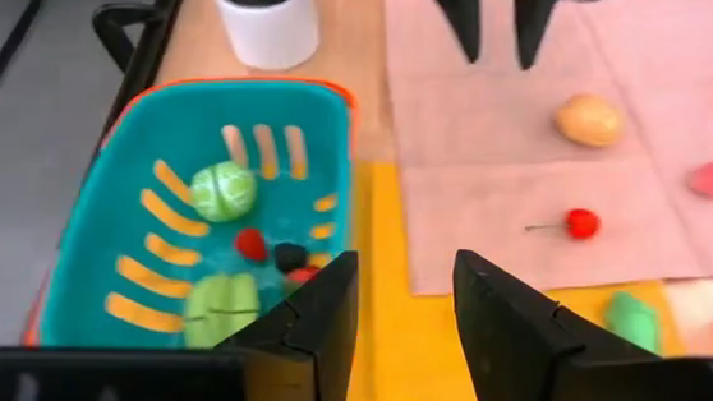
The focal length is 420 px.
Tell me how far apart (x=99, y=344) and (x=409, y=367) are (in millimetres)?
195

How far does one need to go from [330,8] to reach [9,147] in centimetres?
159.0

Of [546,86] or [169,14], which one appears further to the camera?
[169,14]

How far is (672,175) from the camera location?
1.162 ft

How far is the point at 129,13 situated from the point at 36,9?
2022mm

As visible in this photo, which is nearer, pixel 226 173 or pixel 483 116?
pixel 226 173

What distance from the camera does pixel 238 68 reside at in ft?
1.472

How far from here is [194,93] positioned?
1.026 feet

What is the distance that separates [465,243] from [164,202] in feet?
0.787

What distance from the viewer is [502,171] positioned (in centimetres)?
36.4

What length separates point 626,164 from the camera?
0.362 metres

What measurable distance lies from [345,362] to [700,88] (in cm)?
50.0

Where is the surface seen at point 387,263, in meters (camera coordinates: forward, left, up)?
(0.326, -0.025, -0.050)

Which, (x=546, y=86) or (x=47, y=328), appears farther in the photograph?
(x=546, y=86)

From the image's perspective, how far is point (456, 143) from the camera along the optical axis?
0.383 meters

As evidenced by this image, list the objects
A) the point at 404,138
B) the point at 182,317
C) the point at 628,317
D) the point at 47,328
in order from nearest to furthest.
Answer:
the point at 47,328 < the point at 628,317 < the point at 182,317 < the point at 404,138

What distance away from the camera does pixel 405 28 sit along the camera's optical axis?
470mm

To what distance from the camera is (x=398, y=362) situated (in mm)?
288

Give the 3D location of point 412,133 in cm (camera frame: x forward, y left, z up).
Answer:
(39.2, -5.3, 6.4)

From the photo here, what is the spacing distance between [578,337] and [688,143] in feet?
1.385

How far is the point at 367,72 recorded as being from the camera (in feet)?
1.443

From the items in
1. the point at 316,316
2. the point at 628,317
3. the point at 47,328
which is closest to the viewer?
the point at 316,316

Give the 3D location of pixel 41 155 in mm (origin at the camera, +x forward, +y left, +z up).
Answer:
(1496, 1121, 162)
